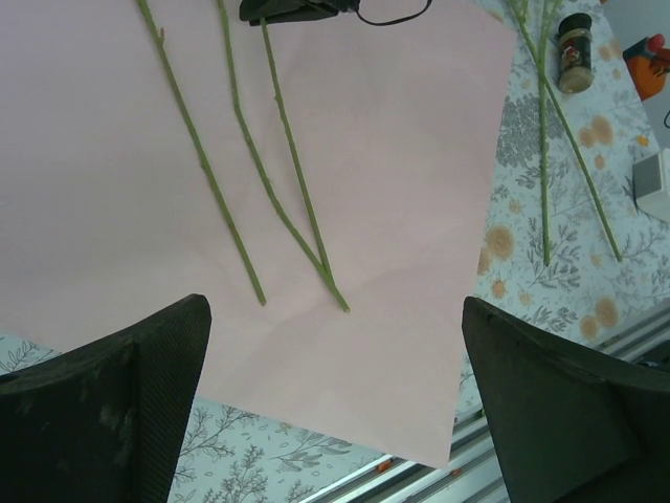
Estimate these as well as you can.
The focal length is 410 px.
Which is more close to camera, the spot at pixel <356, 466> or the spot at pixel <619, 119>? Answer in a sentence.
=> The spot at pixel <356, 466> is closest.
Along the viewing direction, how far away is the spot at pixel <178, 252>? Answer in a sentence.
=> It's 0.336 m away.
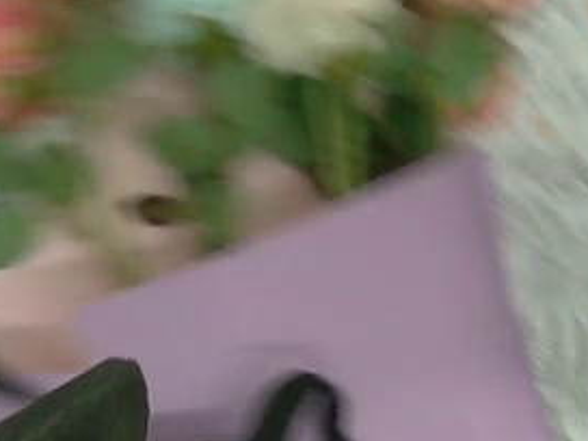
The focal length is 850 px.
Along the viewing direction, how far away is the spot at pixel <560, 83>? Answer in a sentence.
=> It's 0.601 m away.
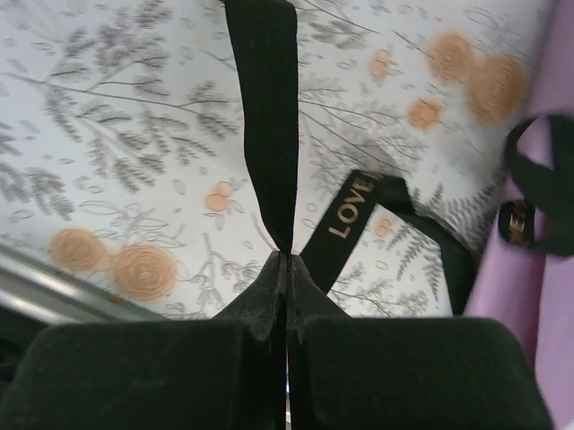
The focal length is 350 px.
Along the viewing direction, how far away is the spot at pixel <235, 146>? Answer in a sentence.
=> It's 0.214 m away.
